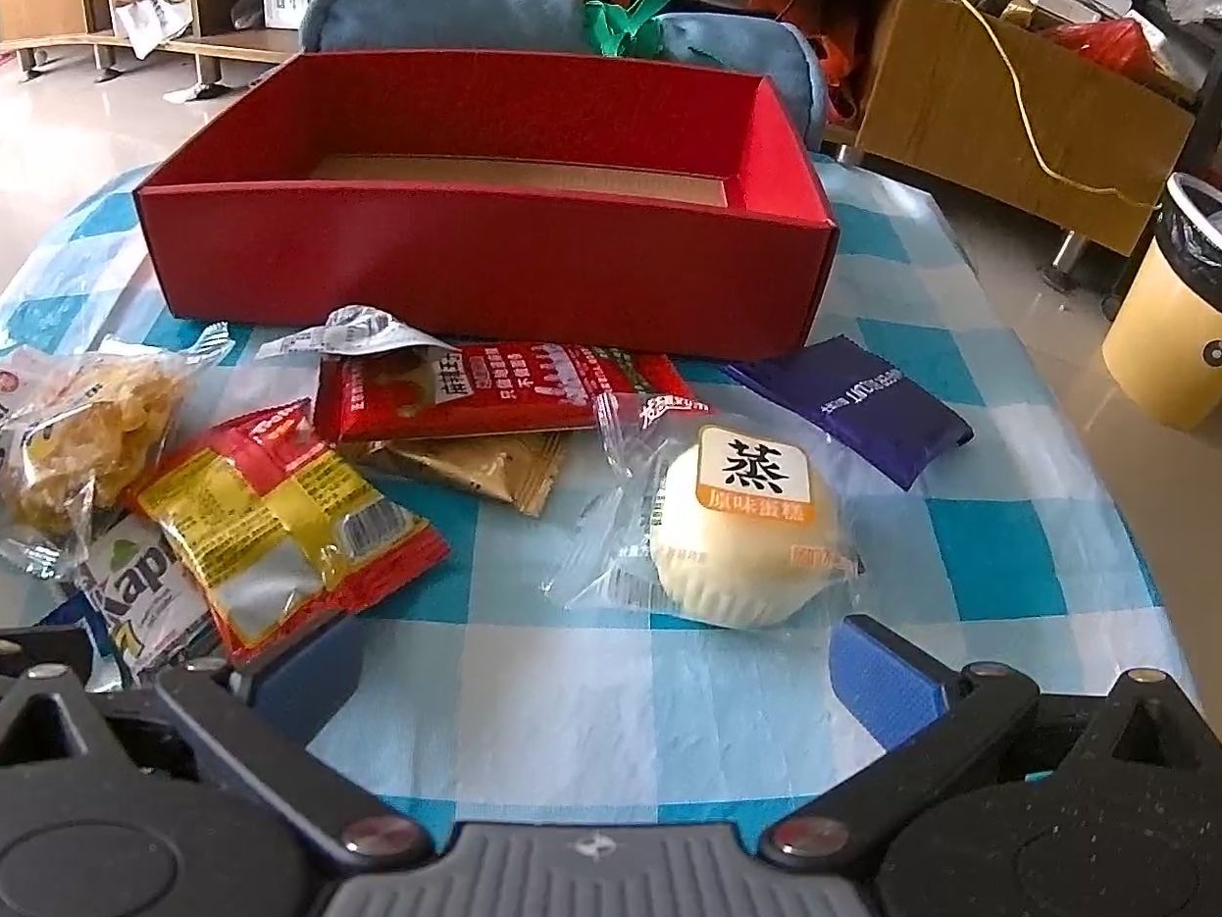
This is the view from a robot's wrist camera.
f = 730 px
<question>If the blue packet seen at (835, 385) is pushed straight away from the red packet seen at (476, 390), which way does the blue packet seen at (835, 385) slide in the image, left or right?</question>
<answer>right</answer>
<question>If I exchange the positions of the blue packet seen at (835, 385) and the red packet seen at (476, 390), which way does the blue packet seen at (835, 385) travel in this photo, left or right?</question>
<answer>left</answer>
